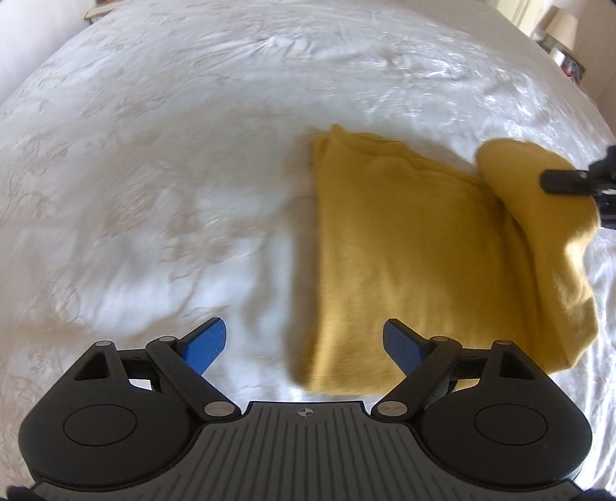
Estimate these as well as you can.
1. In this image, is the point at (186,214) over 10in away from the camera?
no
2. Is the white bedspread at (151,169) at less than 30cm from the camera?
yes
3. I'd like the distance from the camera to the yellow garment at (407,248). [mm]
231mm
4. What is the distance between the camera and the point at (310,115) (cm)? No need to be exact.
29cm
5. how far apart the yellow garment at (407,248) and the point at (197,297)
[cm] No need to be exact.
17cm
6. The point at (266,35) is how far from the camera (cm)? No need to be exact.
39cm
